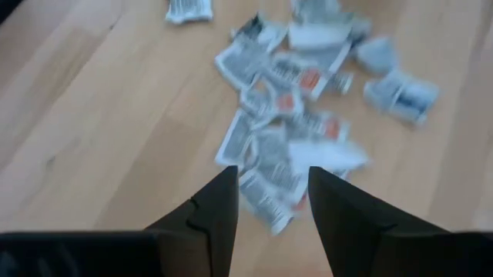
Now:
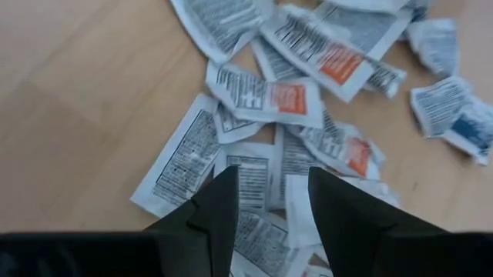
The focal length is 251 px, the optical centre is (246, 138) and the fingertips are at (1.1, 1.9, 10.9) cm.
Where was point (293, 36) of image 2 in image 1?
[281, 71]
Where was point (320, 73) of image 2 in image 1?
[299, 87]
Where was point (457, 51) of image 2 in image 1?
[392, 56]
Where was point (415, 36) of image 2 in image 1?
[360, 53]
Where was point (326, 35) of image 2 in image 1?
[300, 66]
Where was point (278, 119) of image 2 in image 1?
[279, 114]
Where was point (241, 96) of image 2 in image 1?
[259, 106]
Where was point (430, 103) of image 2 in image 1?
[377, 91]
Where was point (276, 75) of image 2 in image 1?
[276, 92]
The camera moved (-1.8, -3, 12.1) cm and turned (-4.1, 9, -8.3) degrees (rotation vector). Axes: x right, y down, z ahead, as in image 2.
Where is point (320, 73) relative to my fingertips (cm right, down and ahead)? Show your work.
Match in image 1: (299, 87)
Lens distortion: small
With the camera's turn undone = (299, 87) rotated by (4.1, -9, 8.3) degrees = (267, 75)
Parallax in x = 267 − 320 = -53 px
Pixels from centre = 267 − 246 = 21 px
Depth = (focal length × move right − pixels from centre × move ahead) ÷ parallax = (251 × (-1.8) − 21 × 12.1) ÷ (-53) = (-451.8 − 254.1) ÷ (-53) = -705.9 ÷ (-53) = 13.3 cm
Right of the camera = (x − centre x) × depth ÷ focal length = (320 − 246) × 13.3 ÷ 251 = 3.9 cm
Down from the camera = (y − centre y) × depth ÷ focal length = (73 − 138) × 13.3 ÷ 251 = -3.4 cm
From the fingertips = (right, down, depth) − fingertips = (3.9, -3.4, 13.3) − (1.1, 1.9, 10.9) = (2.8, -5.3, 2.4) cm
Is that point where the fingertips would close? no
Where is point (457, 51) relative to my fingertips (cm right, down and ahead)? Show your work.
Match in image 1: (392, 56)
Lens distortion: small
With the camera's turn undone = (392, 56) rotated by (4.1, -9, 8.3) degrees = (357, 61)
Parallax in x = 357 − 457 = -100 px
Pixels from centre = 357 − 246 = 111 px
Depth = (focal length × move right − pixels from centre × move ahead) ÷ parallax = (251 × (-1.8) − 111 × 12.1) ÷ (-100) = (-451.8 − 1343.1) ÷ (-100) = -1794.9 ÷ (-100) = 17.9 cm
Right of the camera ≈ 15.3 cm
Down from the camera ≈ -6.3 cm
From the fingertips = (right, down, depth) − fingertips = (15.3, -6.3, 17.9) − (1.1, 1.9, 10.9) = (14.2, -8.2, 7.0) cm
Is that point where the fingertips would close? no
